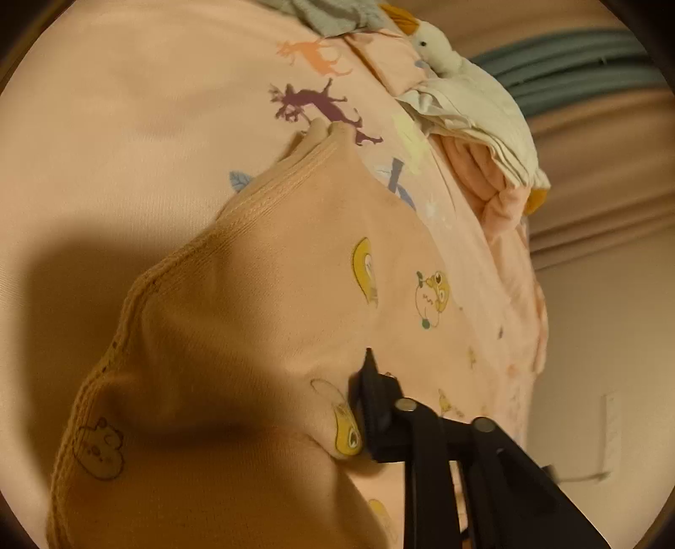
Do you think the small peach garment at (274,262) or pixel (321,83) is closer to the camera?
It looks like the small peach garment at (274,262) is nearer.
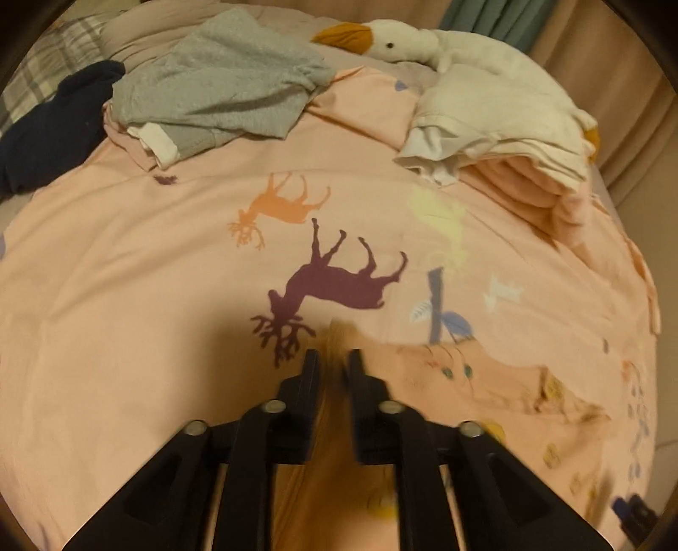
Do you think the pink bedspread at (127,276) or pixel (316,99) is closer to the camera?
It looks like the pink bedspread at (127,276) is nearer.
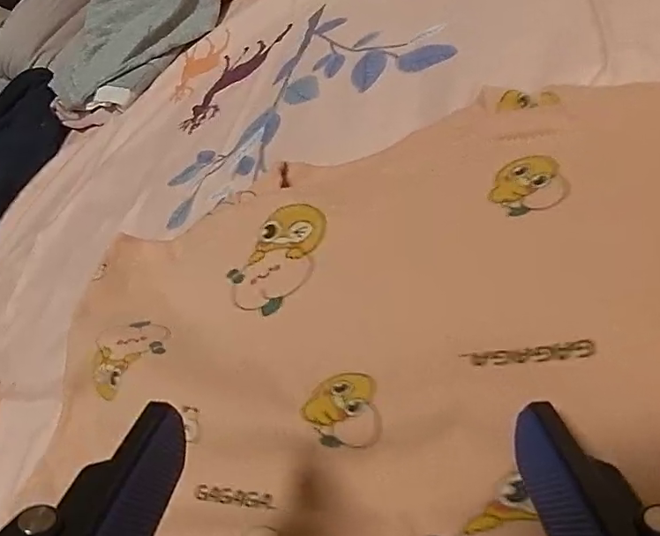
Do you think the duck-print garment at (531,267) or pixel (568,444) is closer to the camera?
It looks like pixel (568,444) is nearer.
